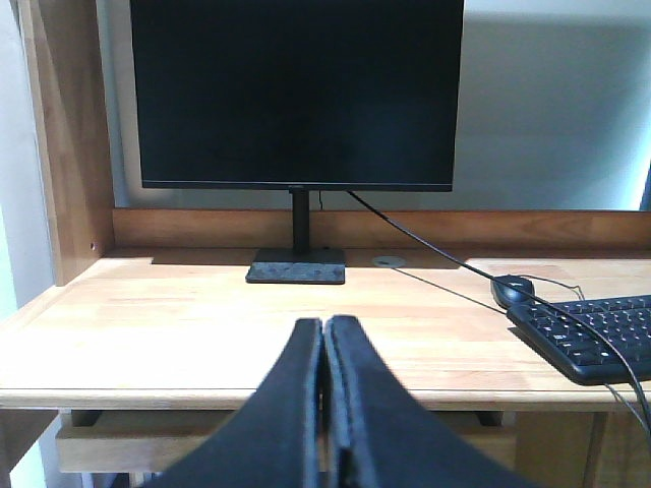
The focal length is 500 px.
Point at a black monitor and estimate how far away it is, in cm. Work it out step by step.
Position in the image: (296, 97)
Endpoints: (139, 142), (454, 142)
Span in pixels = 454 − 139 = 315 px
Real span ≈ 52.7 cm
Distance from the camera = focal length × real span ÷ span in pixels = 500 × 52.7 ÷ 315 = 83.7 cm
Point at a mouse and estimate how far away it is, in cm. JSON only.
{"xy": [511, 291], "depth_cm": 76.7}
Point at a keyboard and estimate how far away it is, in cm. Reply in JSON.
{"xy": [592, 340], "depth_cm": 61.5}
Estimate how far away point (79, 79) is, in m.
0.88
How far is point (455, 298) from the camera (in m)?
0.80
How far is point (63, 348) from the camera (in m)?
0.64
